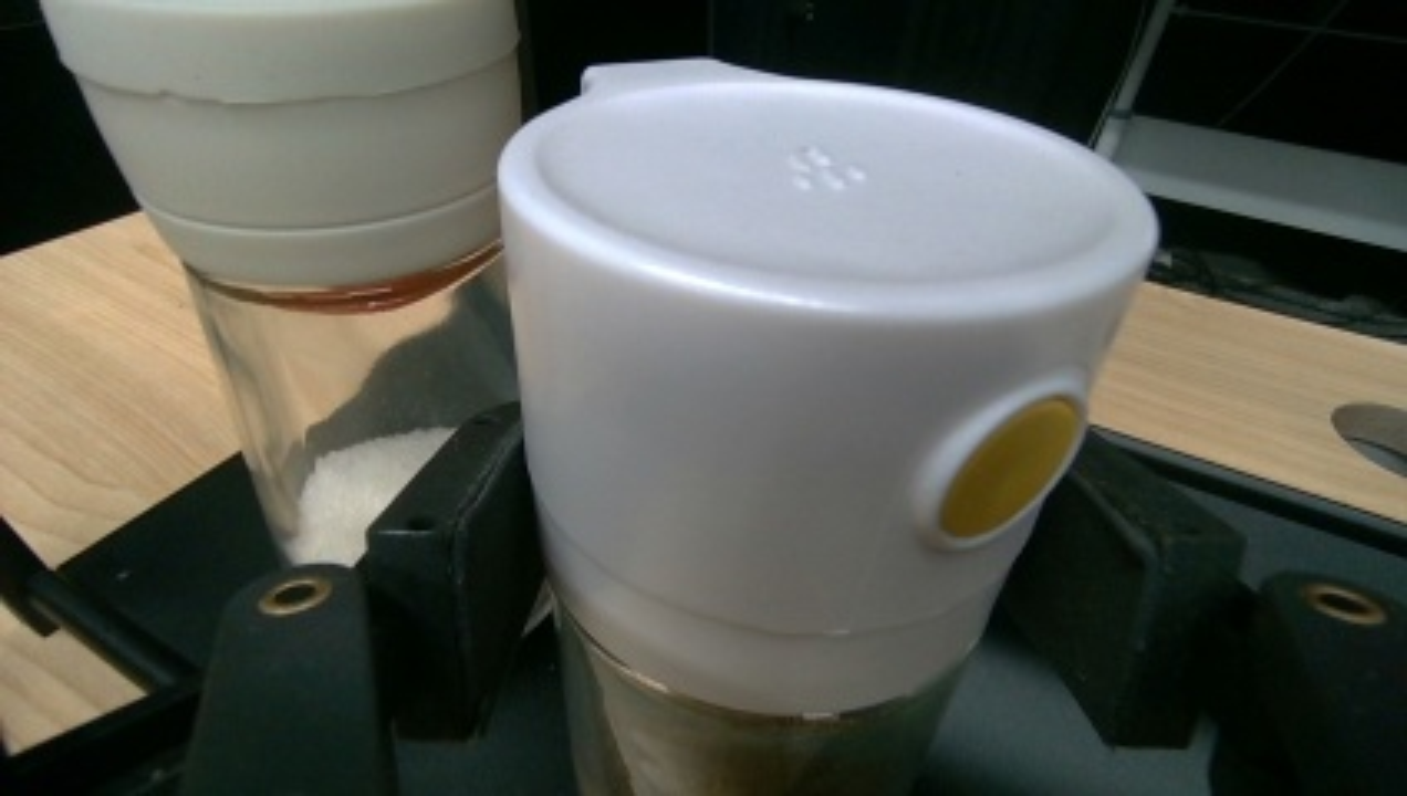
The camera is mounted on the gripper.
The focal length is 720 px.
Of the two, the white cap at pixel column 847, row 343 and the white-lidded jar at pixel column 310, row 121, the farther is the white-lidded jar.
For the white cap at pixel column 847, row 343, the width is 0.041 meters.
The actual length of the white cap at pixel column 847, row 343 is close to 0.059 meters.
